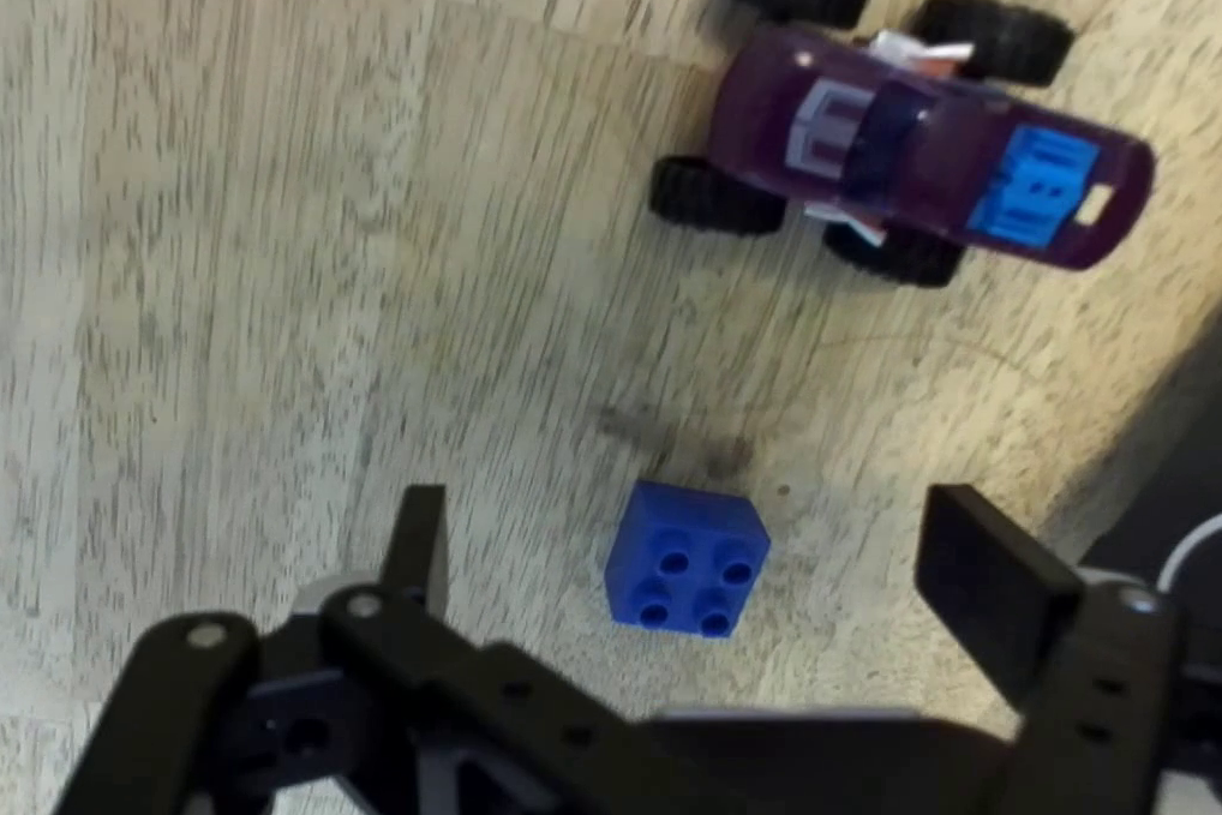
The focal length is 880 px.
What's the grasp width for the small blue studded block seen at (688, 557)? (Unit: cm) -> 3.7 centimetres
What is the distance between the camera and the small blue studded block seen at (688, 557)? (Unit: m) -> 0.210 metres
